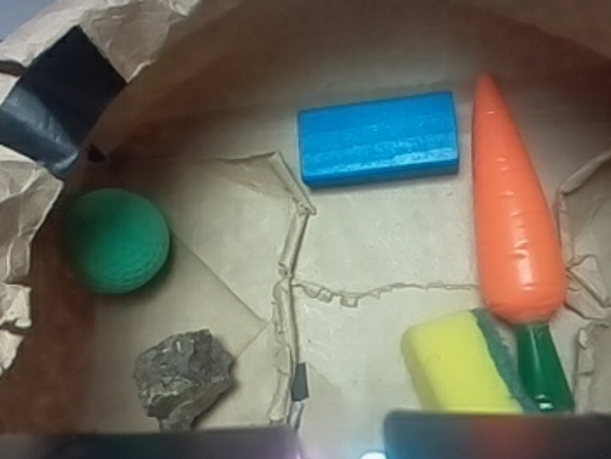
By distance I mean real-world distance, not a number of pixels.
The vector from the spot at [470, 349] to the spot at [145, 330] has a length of 13.5 cm.
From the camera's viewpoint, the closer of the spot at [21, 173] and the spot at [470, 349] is the spot at [21, 173].
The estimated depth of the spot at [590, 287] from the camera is 20.8 cm.
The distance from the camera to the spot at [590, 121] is 21.9 cm.
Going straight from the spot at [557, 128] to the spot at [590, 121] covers 1.3 cm.
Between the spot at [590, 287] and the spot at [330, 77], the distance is 13.0 cm.
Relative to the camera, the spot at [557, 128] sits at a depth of 22.2 cm.
